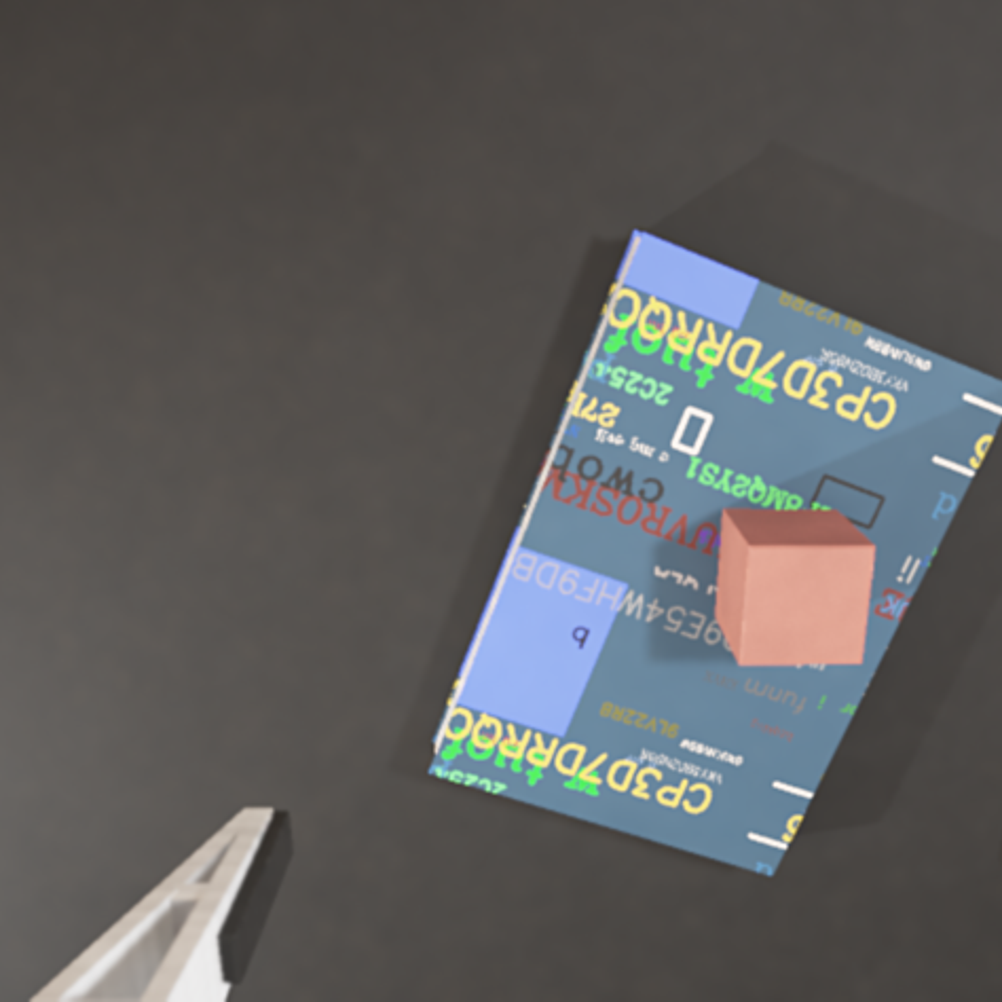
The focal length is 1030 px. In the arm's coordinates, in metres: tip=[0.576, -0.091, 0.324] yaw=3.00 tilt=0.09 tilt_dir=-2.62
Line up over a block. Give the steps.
Block: at (793, 586)
Spot straight below the gripper: (547, 388)
Offset right in the image ≈ 0.090 m
Offset up in the image ≈ -0.061 m
Image right, in the arm's axes = (cos(yaw), sin(yaw)) = (cos(3.00), sin(3.00)) = (-0.990, 0.141)
Image up, in the arm's axes = (-sin(yaw), cos(yaw)) = (-0.141, -0.990)
Move = offset right × image right + offset up × image up = 0.090 × (-0.990, 0.141) + (-0.061) × (-0.141, -0.990) = (-0.080, 0.073) m
New position = tip + move = (0.576, -0.091) + (-0.080, 0.073) = (0.496, -0.018) m
Distance to move = √((-0.080)² + 0.073²) = 0.108 m
Lined up before the move (within 0.02 m)? 0.108 ≥ 0.02, so no
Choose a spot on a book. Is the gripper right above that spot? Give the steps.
Book: at (637, 550)
Spot straight below the gripper: (547, 388)
Offset right in the image ≈ 0.037 m
Offset up in the image ≈ -0.063 m
Image right, in the arm's axes = (cos(yaw), sin(yaw)) = (cos(3.00), sin(3.00)) = (-0.990, 0.141)
Image up, in the arm's axes = (-sin(yaw), cos(yaw)) = (-0.141, -0.990)
Move = offset right × image right + offset up × image up = 0.037 × (-0.990, 0.141) + (-0.063) × (-0.141, -0.990) = (-0.028, 0.068) m
New position = tip + move = (0.576, -0.091) + (-0.028, 0.068) = (0.548, -0.023) m
Distance to move = √((-0.028)² + 0.068²) = 0.074 m
Lined up (within 0.02 m)? 0.074 ≥ 0.02, so no
